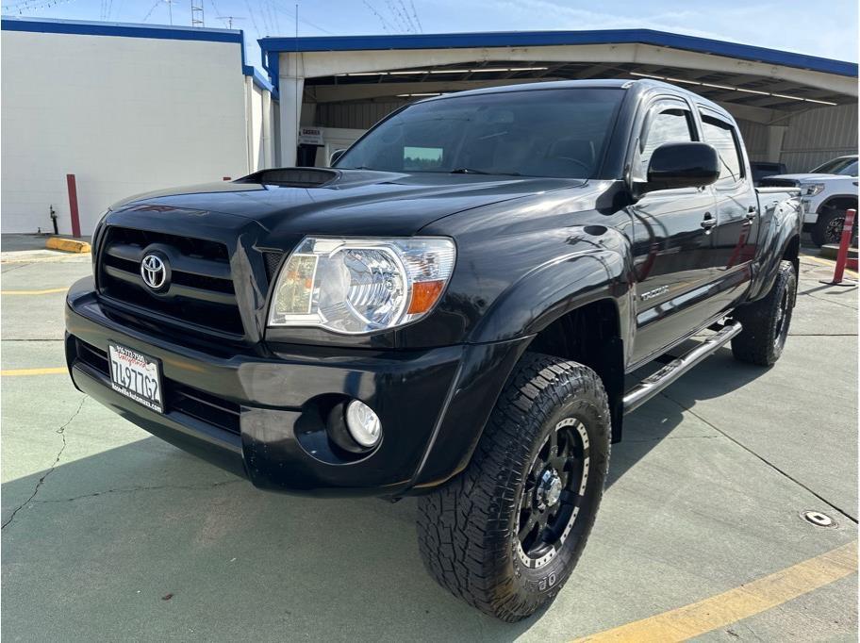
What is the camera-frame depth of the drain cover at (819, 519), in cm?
267.8
